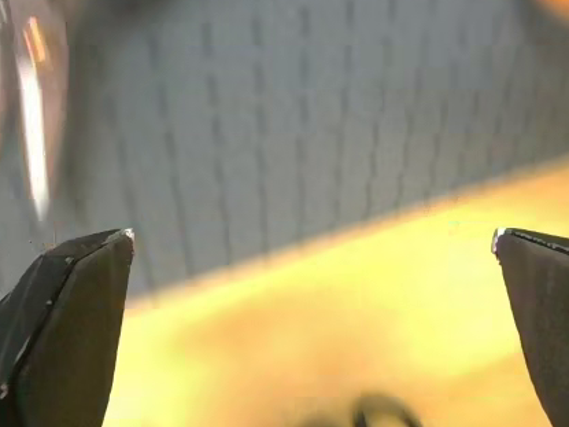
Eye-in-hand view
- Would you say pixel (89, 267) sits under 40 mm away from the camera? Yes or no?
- No.
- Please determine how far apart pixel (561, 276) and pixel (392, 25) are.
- I'd say 251 mm.
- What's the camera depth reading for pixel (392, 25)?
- Estimated at 308 mm.
